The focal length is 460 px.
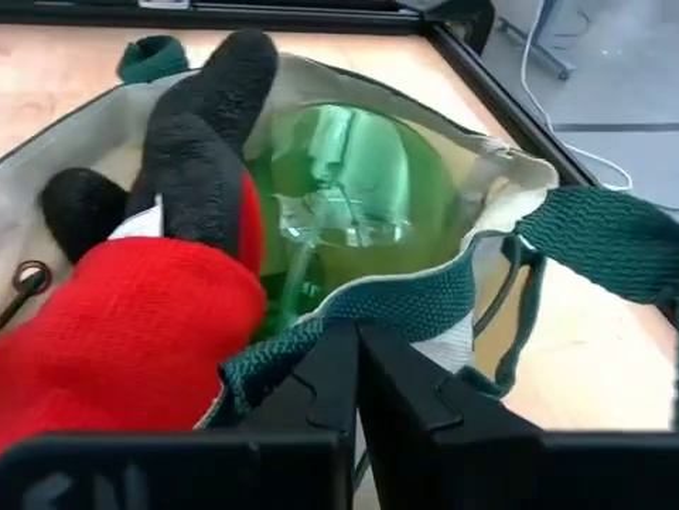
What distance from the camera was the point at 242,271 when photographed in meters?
0.11

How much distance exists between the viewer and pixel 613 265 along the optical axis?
0.435 ft

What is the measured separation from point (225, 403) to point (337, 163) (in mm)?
80

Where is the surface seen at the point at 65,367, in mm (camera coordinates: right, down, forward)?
(-51, 21, 82)

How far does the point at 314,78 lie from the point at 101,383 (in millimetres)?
115

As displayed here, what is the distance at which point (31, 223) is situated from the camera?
0.388 ft

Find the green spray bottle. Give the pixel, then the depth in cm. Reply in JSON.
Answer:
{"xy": [347, 169], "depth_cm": 14.0}

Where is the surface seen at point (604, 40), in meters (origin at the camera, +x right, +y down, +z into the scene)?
(1.841, -1.494, 3.311)

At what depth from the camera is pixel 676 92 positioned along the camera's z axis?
2.87 metres

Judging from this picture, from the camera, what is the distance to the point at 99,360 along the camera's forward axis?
3.27 inches

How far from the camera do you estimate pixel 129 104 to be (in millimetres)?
139

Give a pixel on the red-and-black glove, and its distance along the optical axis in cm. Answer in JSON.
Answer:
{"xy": [122, 340], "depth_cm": 8.6}

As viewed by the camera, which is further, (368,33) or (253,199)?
(368,33)

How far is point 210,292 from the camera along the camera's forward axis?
9.9cm

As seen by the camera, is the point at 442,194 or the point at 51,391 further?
the point at 442,194

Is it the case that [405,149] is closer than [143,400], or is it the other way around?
[143,400]

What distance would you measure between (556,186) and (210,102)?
0.10 m

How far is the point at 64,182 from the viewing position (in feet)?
0.40
